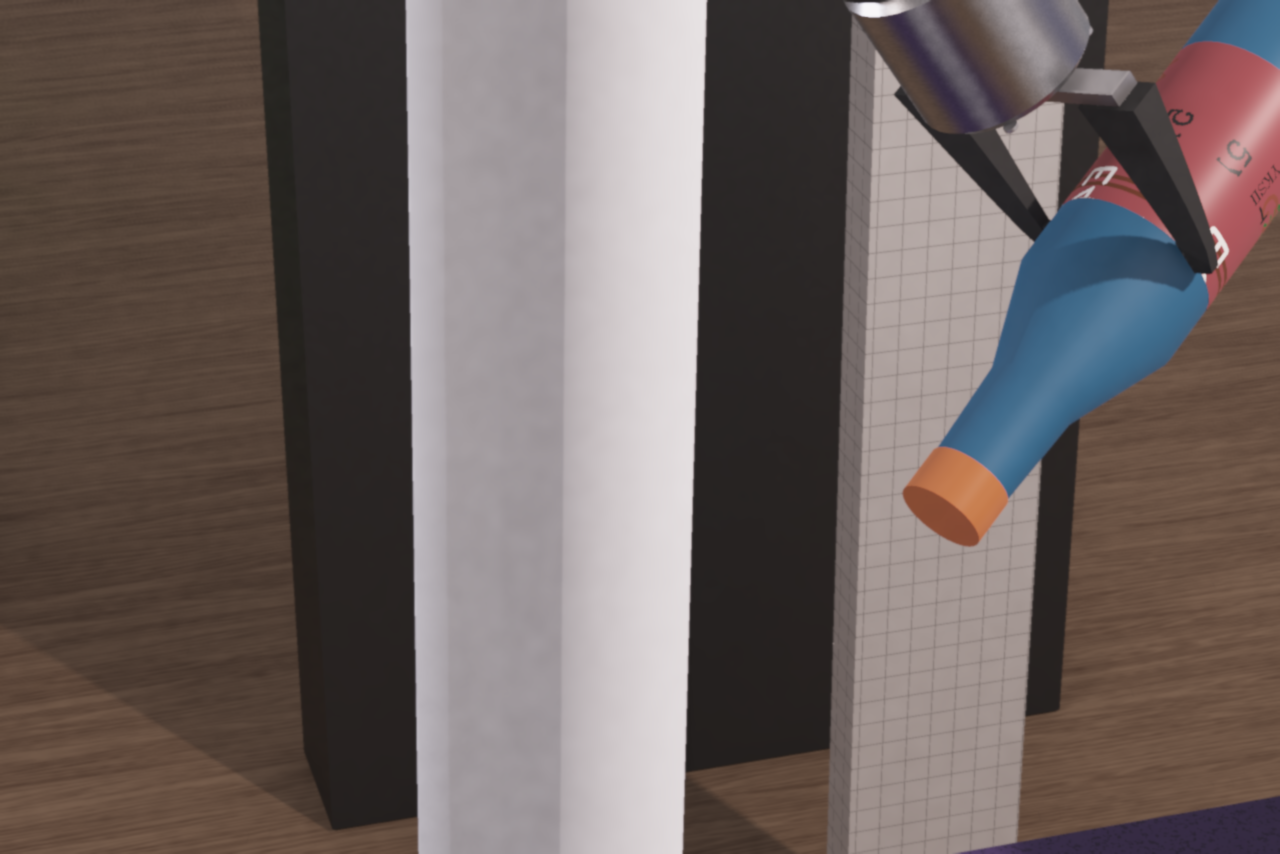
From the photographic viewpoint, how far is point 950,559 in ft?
7.11

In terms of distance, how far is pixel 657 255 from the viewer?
682mm

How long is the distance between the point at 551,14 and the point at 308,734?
6.863 feet

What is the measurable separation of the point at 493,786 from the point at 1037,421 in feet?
0.97

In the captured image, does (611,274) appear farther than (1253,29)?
No

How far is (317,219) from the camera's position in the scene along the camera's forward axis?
2.36 meters

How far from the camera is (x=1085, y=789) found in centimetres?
267.7

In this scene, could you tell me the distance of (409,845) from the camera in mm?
2599

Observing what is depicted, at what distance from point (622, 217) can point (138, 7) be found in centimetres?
420.4

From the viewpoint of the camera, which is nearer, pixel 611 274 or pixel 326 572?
pixel 611 274

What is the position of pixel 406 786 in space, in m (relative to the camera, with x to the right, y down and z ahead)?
(-0.208, 0.320, 2.618)

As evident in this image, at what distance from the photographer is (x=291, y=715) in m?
2.80

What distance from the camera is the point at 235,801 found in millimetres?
2663

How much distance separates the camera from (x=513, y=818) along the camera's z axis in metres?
0.73

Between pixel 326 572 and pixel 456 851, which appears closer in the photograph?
pixel 456 851

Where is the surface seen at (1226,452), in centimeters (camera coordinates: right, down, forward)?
(65.6, 2.9, 329.3)

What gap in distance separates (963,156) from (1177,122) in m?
0.07
